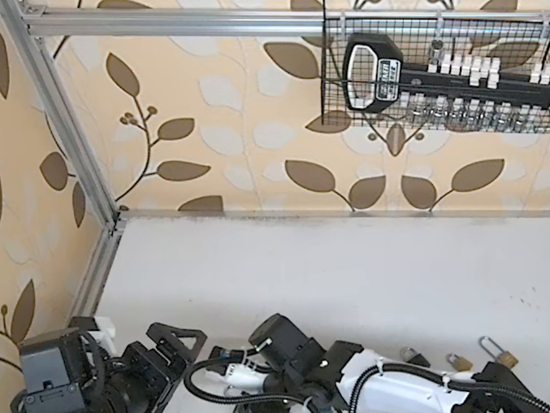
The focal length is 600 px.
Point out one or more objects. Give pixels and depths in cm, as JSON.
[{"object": "socket set black holder", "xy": [465, 83], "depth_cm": 83.9}]
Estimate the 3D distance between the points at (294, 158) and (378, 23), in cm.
32.6
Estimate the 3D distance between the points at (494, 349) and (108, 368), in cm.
63.0
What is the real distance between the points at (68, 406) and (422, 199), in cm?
83.7
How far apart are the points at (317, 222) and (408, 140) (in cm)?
25.0
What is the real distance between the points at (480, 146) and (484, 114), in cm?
24.5
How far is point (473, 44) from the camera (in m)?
0.96
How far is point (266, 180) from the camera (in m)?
1.21
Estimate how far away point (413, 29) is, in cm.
93.3
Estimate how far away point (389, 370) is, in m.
0.69
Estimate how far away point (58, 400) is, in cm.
56.1
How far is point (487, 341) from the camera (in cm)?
102.9
